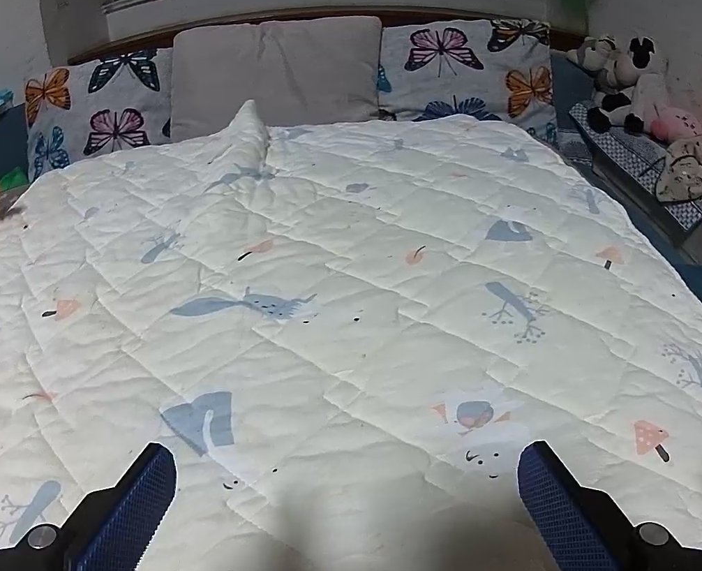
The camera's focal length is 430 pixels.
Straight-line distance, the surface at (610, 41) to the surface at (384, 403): 159.4cm.
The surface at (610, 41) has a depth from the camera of 114.0cm.
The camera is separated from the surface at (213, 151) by 51.1cm.
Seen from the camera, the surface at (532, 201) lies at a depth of 40.6cm.
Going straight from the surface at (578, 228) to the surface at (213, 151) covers 43.0cm.
